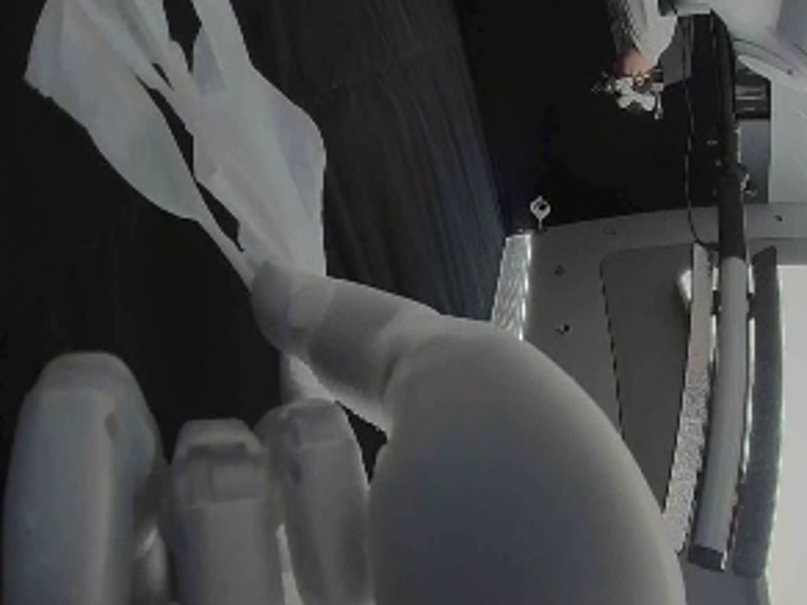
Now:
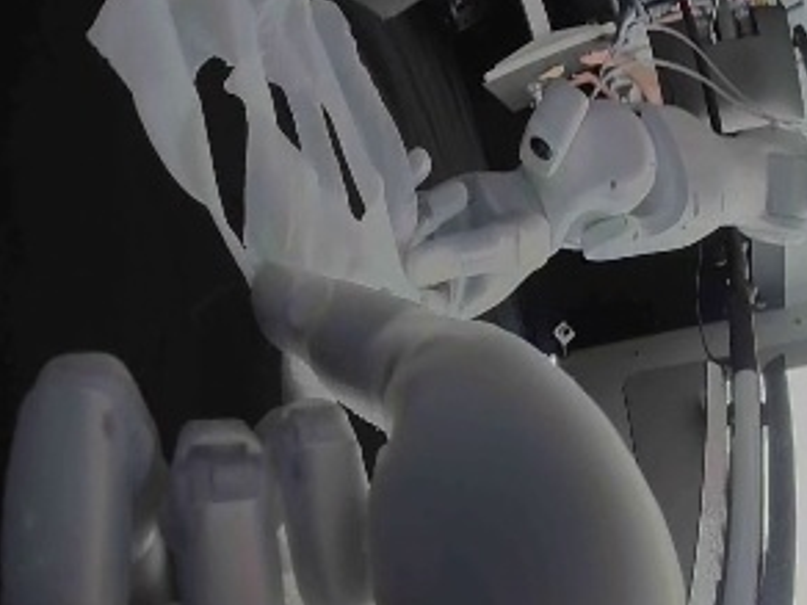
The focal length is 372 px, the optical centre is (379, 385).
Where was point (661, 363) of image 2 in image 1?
[642, 245]
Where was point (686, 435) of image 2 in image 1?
[665, 319]
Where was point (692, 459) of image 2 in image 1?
[670, 345]
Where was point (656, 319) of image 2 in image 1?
[637, 200]
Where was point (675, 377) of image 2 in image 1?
[658, 259]
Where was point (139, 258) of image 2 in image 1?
[72, 161]
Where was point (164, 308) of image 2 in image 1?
[104, 209]
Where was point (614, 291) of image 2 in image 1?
[595, 168]
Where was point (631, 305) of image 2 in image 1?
[612, 184]
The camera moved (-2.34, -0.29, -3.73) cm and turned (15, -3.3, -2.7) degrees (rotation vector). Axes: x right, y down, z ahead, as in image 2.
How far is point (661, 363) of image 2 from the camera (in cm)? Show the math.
In image 1: (642, 245)
Lens distortion: too large to triangulate
Depth by eye ≈ 226.3 cm
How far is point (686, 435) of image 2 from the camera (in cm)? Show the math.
In image 1: (665, 319)
Lens distortion: too large to triangulate
Depth by eye ≈ 169.7 cm
